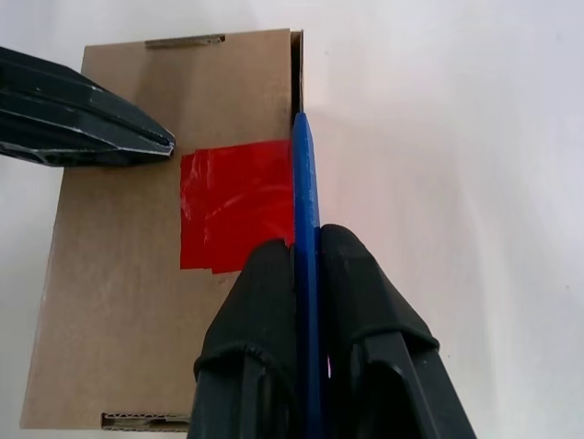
Input: How far does the camera sit from pixel (88, 420)?
Output: about 10.2 centimetres
Input: How far does the camera sit from pixel (138, 246)?
Output: about 11.8 centimetres
Input: How far does the camera sit from pixel (417, 184)?
Output: about 17.6 centimetres
Input: How far does the camera sit from pixel (512, 225)?
Output: about 16.8 centimetres
